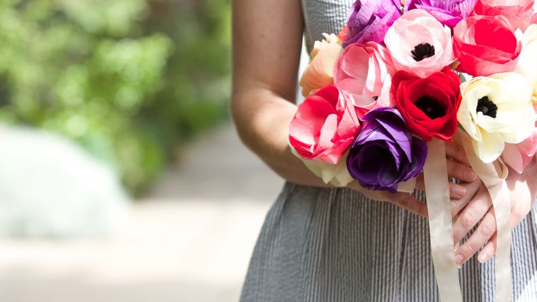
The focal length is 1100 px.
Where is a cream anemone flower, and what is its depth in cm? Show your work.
Location: (496, 112)
Endpoints: (485, 161), (505, 73)
Size in pixels = √((505 − 485)² + (161 − 73)²) = 90 px
Physical size ≈ 9.8 cm
Distance from the camera = focal length × physical size ÷ size in pixels = 1100 × 9.8 ÷ 90 = 119.8 cm
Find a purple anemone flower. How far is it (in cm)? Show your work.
Location: (385, 151)
Endpoints: (378, 189), (393, 108)
Size in pixels = √((393 − 378)² + (189 − 108)²) = 82 px
Physical size ≈ 8.8 cm
Distance from the camera = focal length × physical size ÷ size in pixels = 1100 × 8.8 ÷ 82 = 118.0 cm
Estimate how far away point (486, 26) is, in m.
1.203
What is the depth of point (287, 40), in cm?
150.7
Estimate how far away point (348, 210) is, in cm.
143.4
